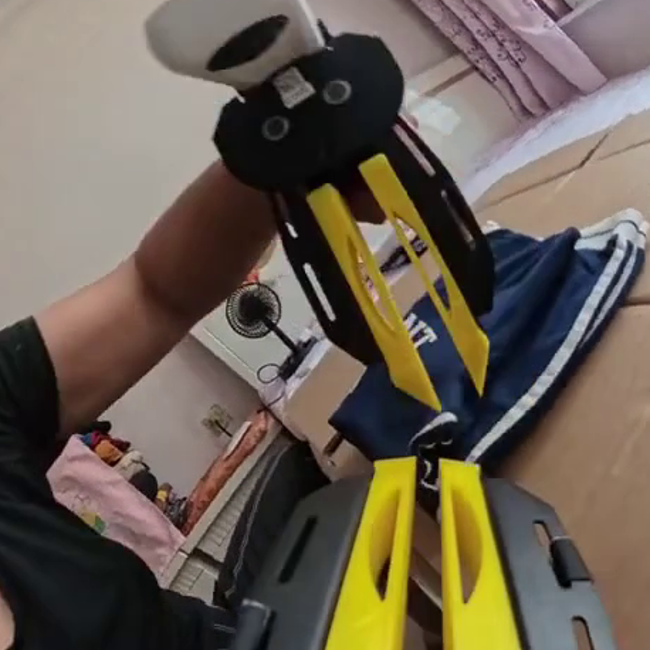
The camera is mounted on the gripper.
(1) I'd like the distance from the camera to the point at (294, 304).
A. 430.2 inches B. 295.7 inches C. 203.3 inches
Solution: C.
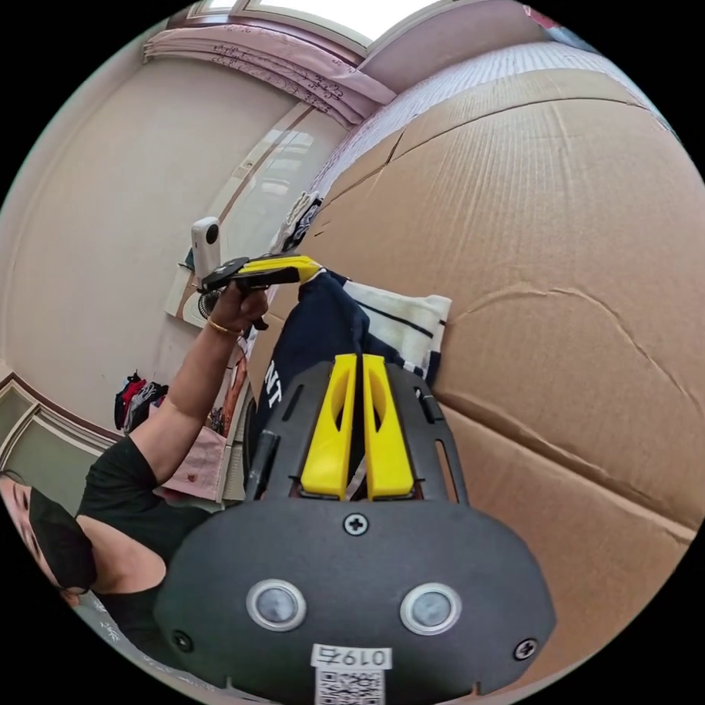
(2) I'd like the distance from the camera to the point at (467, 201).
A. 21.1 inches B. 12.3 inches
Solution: A.
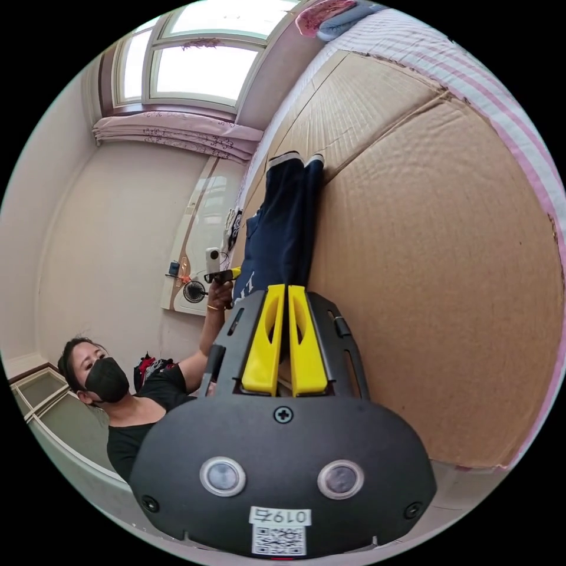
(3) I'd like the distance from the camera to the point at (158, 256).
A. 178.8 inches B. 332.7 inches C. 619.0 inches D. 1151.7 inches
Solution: A.
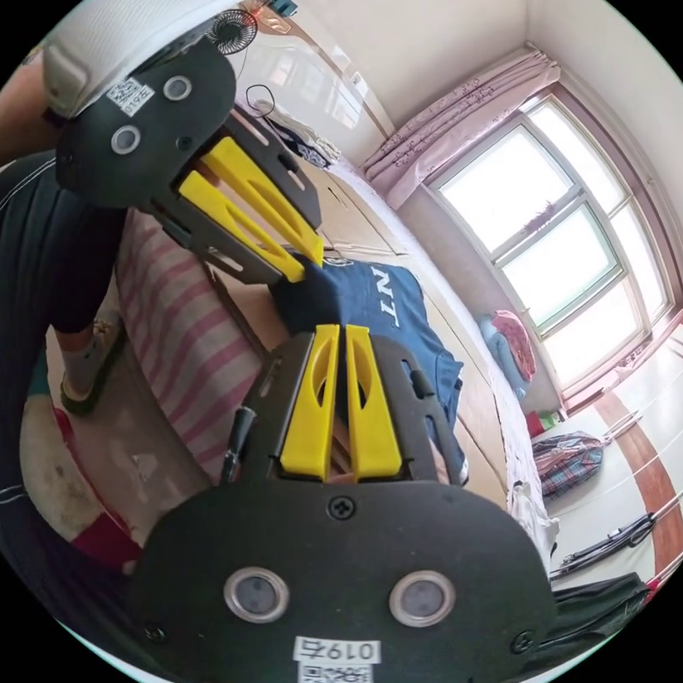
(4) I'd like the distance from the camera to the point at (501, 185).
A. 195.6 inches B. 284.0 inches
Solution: A.
